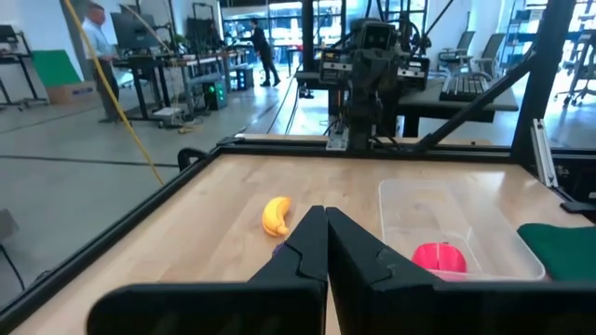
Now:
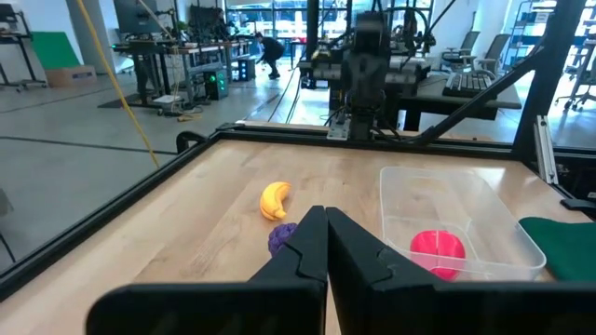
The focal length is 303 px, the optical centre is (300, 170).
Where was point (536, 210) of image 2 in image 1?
[536, 216]
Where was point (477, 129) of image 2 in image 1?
[475, 133]
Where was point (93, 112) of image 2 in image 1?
[94, 127]
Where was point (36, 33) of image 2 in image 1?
[37, 52]
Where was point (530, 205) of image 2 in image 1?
[530, 210]
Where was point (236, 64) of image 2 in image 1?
[234, 74]
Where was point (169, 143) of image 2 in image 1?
[171, 156]
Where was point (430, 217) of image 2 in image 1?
[431, 227]
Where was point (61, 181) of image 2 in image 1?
[65, 198]
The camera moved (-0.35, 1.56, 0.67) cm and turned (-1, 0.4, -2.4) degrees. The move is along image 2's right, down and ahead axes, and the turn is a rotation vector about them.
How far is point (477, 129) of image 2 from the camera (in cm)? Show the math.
Same point in image 1: (475, 133)
Lens distortion: small
Corrected for the turn = (475, 133) rotated by (1, -0.4, 2.4) degrees = (474, 135)
Shift in y = 135 - 129 = 6 px, too small to triangulate
Depth: about 89.6 cm
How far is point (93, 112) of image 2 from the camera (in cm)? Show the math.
Same point in image 1: (94, 127)
Lens distortion: small
Corrected for the turn = (94, 127) rotated by (1, -0.4, 2.4) degrees = (92, 113)
Shift in x = 92 - 93 = -1 px, too small to triangulate
Depth: about 434.7 cm
